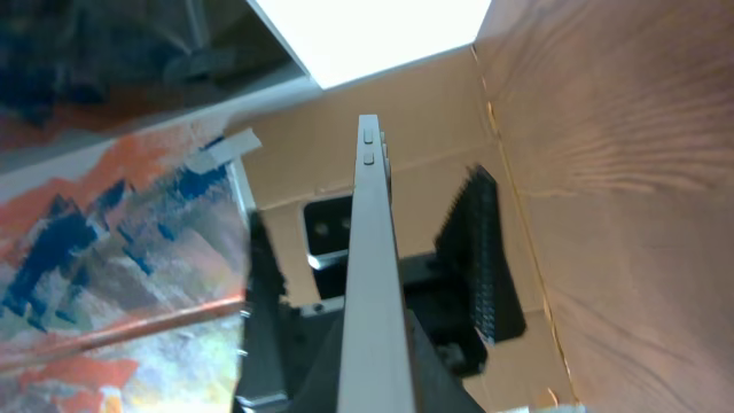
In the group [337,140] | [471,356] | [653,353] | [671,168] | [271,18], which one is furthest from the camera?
[337,140]

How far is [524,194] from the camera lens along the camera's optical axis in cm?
75.9

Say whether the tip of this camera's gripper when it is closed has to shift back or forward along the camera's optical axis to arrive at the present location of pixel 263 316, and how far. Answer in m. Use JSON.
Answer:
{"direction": "forward", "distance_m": 0.060}

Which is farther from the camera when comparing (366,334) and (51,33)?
(51,33)

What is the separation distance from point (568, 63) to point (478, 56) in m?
0.393

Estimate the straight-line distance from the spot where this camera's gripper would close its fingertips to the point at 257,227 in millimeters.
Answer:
76

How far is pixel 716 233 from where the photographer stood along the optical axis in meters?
0.300

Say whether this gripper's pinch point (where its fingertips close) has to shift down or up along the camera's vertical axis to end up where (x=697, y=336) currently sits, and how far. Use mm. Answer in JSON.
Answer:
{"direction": "down", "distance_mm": 93}

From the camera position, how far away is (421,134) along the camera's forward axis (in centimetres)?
85.1

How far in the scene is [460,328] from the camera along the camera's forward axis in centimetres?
19.7

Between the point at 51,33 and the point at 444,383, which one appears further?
the point at 51,33

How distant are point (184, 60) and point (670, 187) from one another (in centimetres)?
93.5

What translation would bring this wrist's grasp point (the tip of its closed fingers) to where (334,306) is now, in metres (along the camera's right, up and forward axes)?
(-0.016, -0.023, 0.115)

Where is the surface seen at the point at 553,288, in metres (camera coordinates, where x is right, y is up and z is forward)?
(0.377, -0.167, 0.737)

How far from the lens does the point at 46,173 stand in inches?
35.12

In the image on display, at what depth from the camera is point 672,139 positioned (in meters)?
0.320

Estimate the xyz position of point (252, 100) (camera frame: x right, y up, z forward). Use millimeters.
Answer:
(-258, 242, 865)

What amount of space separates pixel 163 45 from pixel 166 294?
586 millimetres

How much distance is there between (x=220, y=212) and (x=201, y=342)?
31.4 centimetres

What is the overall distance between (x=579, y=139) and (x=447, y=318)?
0.391m

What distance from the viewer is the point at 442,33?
0.762 metres

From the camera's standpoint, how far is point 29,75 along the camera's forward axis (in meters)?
0.890

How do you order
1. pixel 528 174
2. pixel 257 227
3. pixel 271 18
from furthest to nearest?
pixel 528 174, pixel 271 18, pixel 257 227

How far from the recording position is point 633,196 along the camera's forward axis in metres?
0.397

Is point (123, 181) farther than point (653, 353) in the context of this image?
Yes

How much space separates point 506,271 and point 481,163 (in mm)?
709

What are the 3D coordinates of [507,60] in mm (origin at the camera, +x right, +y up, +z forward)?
(255, 256, 656)
